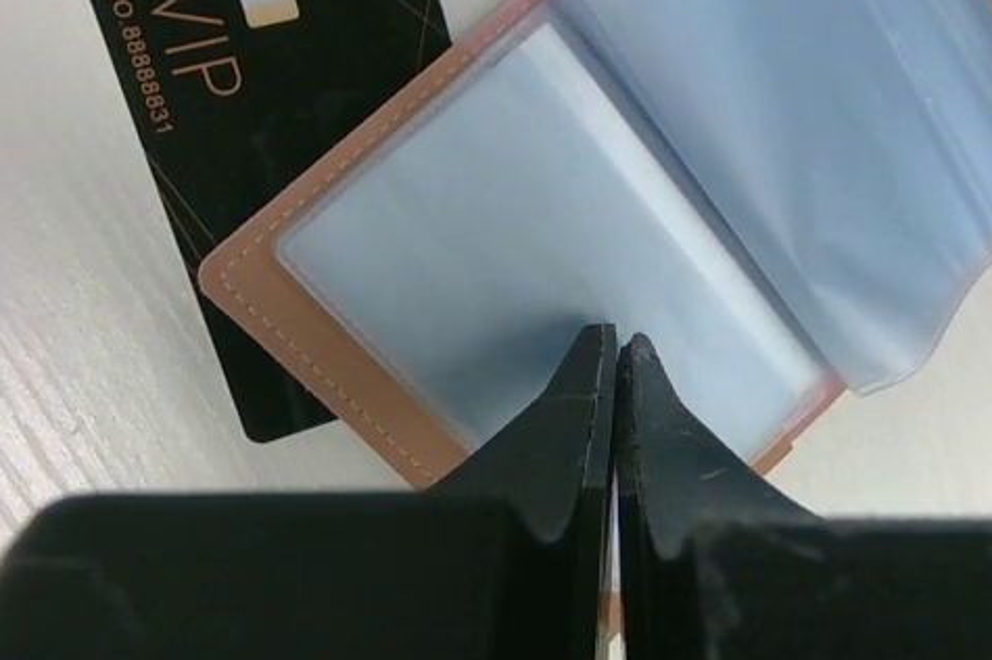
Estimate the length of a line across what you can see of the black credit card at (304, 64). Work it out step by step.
True size ≈ 5.3 cm
Endpoints: (136, 124), (442, 16)
Size in the image = √((442 - 136)² + (124 - 16)²) = 324 px
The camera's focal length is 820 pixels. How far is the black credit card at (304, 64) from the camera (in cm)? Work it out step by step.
Distance = focal length × true size / size in the image = 820 × 5.3 / 324 = 13.4 cm
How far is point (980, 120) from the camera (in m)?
0.169
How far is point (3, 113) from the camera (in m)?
0.127
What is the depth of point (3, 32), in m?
0.126
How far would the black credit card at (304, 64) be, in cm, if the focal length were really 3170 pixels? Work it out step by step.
Distance = focal length × true size / size in the image = 3170 × 5.3 / 324 = 51.9 cm
